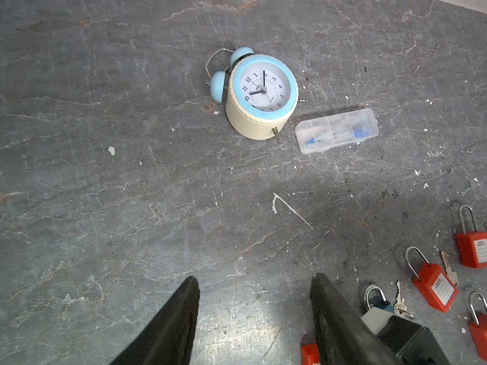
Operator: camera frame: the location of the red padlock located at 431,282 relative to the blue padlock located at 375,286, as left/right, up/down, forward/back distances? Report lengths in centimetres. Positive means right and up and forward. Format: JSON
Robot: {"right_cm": 7.7, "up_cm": 0.6, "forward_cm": 0.0}
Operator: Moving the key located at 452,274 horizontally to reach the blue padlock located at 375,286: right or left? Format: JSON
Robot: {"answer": "left"}
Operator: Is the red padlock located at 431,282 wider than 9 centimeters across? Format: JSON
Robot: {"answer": false}
